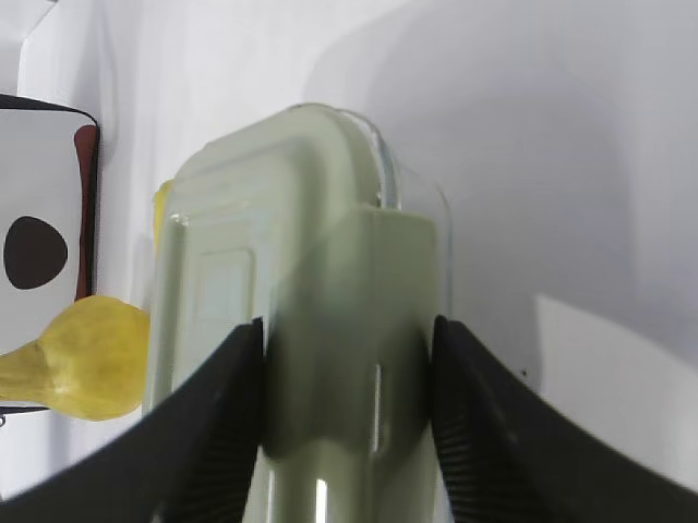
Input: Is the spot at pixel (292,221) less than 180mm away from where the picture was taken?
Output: Yes.
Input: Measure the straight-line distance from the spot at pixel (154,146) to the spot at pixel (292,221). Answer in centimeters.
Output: 27.0
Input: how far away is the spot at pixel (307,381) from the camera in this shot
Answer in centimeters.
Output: 10.3
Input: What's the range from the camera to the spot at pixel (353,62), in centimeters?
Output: 20.1
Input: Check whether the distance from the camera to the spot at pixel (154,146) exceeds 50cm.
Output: No.
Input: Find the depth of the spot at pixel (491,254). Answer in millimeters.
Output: 151
